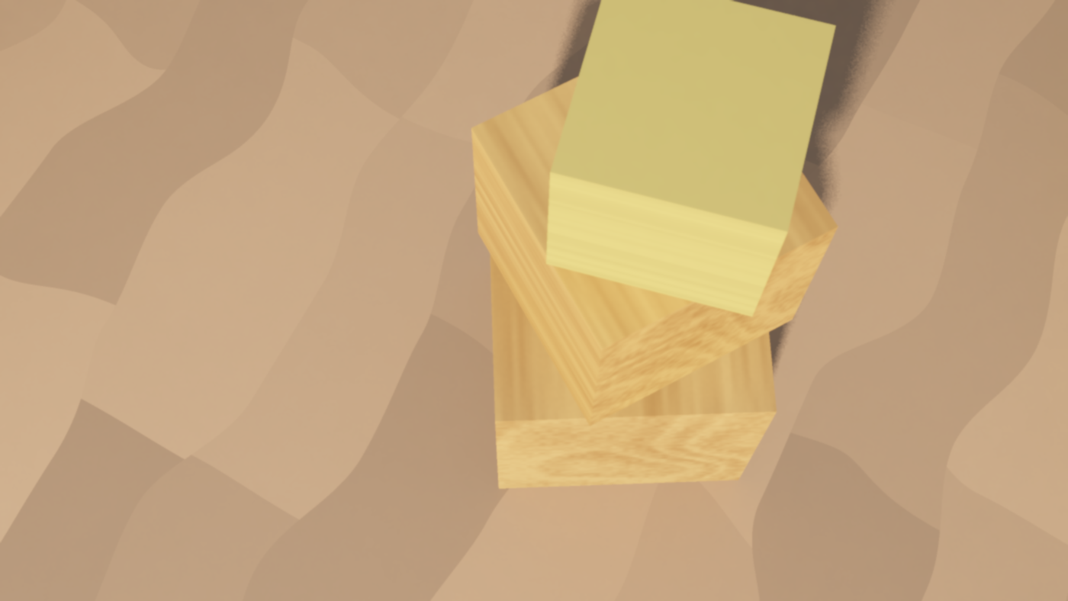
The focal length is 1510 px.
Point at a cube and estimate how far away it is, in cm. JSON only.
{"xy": [686, 147], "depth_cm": 18.0}
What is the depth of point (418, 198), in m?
0.299
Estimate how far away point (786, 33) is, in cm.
18.6
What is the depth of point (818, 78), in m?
0.184
